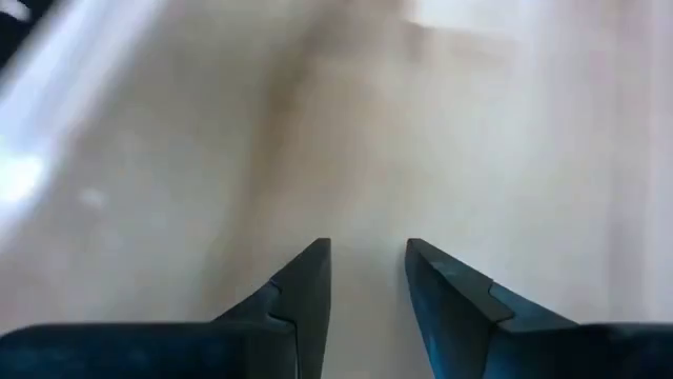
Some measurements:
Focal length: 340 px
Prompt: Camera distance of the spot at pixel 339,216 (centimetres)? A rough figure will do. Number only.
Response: 12

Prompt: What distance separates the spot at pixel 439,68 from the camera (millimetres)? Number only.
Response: 130

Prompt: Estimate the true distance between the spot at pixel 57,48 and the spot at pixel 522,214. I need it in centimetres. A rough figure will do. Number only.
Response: 20

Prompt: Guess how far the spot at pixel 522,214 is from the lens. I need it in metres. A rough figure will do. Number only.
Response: 0.11

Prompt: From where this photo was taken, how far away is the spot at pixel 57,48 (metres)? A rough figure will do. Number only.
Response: 0.15

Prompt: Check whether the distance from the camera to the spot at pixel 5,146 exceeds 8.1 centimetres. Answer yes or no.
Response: yes

